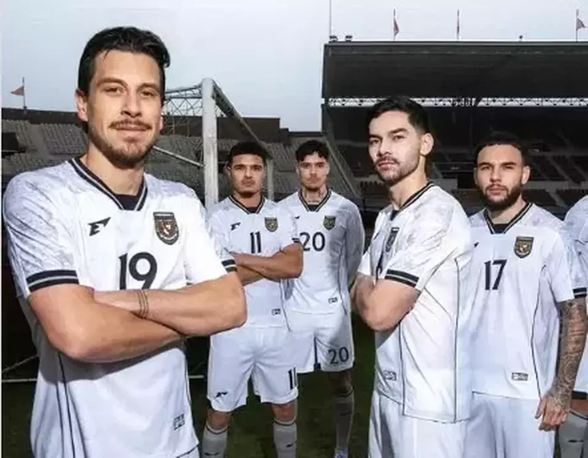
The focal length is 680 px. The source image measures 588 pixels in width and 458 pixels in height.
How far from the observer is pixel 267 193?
31.0ft

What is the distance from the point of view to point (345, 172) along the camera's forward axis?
2072 cm

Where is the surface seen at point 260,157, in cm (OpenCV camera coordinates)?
(-22, -47, 443)

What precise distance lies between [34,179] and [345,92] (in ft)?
72.3

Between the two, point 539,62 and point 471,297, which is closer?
point 471,297

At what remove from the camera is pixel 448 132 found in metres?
24.9

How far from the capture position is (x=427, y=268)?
2.23 meters

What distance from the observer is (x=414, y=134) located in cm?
243

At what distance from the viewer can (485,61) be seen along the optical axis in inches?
779

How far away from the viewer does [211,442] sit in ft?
13.6

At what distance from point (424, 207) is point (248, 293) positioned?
7.33ft

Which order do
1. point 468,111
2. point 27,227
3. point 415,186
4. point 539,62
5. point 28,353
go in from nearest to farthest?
point 27,227 < point 415,186 < point 28,353 < point 539,62 < point 468,111

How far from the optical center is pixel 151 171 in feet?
40.7

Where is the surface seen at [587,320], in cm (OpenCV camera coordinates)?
(121, 38, 280)

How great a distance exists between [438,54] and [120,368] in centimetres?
1880

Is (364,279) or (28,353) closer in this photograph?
(364,279)

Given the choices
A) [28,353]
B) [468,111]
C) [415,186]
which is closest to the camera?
[415,186]

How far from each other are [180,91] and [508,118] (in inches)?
816

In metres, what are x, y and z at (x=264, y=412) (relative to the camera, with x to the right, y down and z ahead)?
(-0.25, 1.56, 5.76)

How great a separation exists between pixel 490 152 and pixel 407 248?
0.97m

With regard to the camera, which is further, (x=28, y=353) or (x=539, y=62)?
(x=539, y=62)

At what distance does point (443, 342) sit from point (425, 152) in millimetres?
685

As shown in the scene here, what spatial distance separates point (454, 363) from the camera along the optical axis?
2.33 m
